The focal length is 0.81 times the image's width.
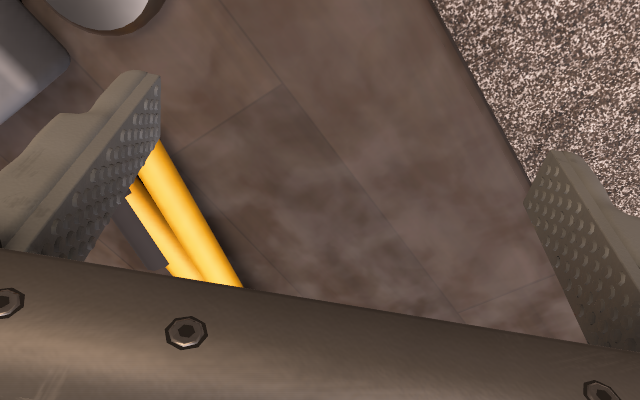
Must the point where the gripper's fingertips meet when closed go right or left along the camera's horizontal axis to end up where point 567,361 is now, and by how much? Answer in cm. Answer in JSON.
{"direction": "right", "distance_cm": 2.2}

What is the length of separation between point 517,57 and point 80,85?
99.0 cm

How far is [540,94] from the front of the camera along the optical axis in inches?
44.63

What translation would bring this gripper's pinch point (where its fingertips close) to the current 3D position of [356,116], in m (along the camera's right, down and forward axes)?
(0.012, -0.032, 0.153)

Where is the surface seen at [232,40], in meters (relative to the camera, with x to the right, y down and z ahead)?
(-0.047, -0.086, 0.282)

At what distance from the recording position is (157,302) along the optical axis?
0.204 feet

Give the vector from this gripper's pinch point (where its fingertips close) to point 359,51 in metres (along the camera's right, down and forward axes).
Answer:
(0.012, -0.064, 0.131)

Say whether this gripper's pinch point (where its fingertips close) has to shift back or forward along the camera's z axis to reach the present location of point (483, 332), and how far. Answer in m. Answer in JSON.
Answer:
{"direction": "back", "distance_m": 0.083}

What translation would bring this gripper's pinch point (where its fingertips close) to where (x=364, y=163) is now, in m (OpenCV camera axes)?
(0.018, -0.006, 0.172)

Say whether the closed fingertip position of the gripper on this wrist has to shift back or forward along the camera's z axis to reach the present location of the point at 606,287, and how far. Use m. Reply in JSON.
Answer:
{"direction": "back", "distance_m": 0.039}

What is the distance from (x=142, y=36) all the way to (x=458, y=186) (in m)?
0.207

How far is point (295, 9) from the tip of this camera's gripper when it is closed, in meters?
0.147

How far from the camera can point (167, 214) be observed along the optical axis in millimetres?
322

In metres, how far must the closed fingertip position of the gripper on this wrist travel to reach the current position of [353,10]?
0.144

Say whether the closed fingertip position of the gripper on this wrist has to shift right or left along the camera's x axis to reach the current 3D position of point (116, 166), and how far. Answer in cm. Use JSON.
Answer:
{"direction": "left", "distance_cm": 5.6}

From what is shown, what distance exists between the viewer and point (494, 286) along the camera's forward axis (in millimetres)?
379

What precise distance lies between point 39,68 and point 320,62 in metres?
0.143

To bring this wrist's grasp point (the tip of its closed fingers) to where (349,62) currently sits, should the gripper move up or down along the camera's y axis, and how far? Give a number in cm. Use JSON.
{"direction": "up", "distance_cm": 5.9}

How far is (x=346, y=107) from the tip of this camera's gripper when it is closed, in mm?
155

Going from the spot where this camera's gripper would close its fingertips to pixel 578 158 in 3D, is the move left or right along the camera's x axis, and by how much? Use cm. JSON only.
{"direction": "right", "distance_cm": 6.3}
